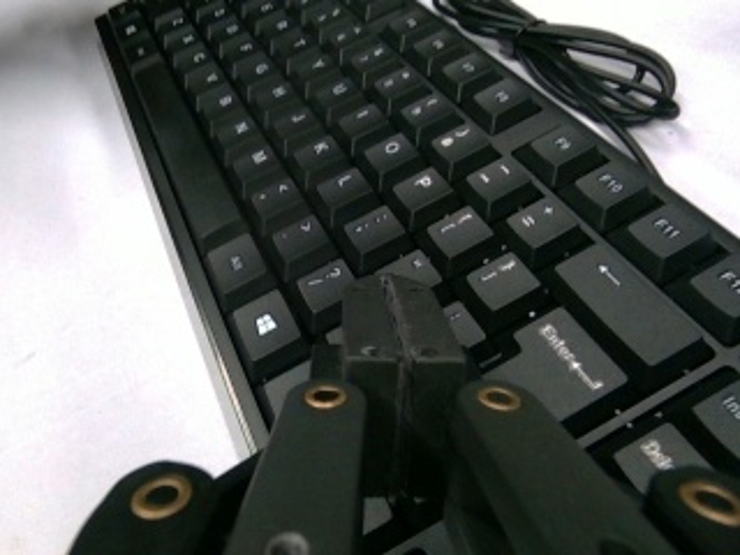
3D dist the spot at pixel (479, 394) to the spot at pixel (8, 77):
311 millimeters
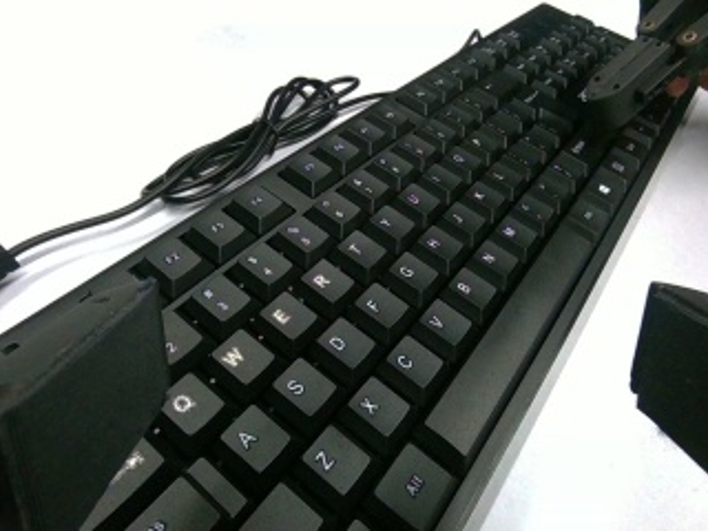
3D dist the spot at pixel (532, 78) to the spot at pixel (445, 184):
129 millimeters
